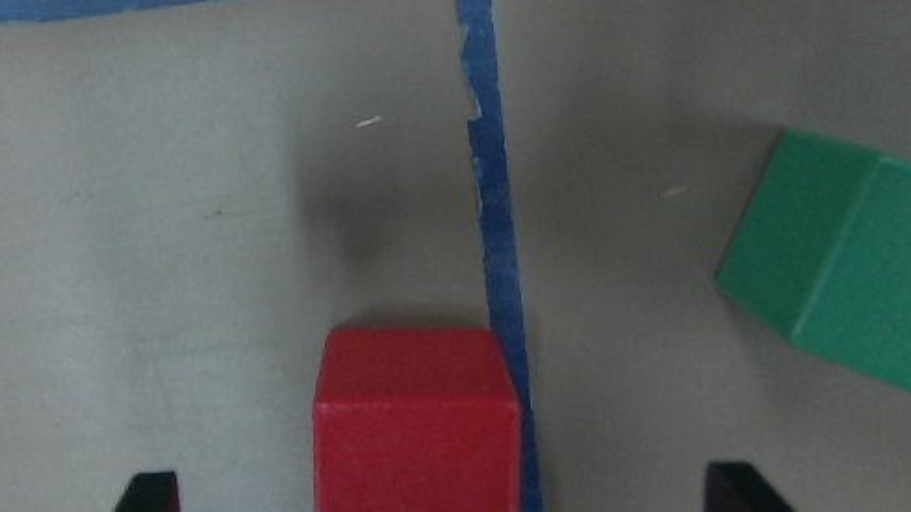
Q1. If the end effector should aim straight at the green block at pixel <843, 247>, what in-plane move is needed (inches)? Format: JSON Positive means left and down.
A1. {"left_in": -3.7, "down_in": -1.5}

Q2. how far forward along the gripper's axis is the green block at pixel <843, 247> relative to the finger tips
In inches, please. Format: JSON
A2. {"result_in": 1.5}

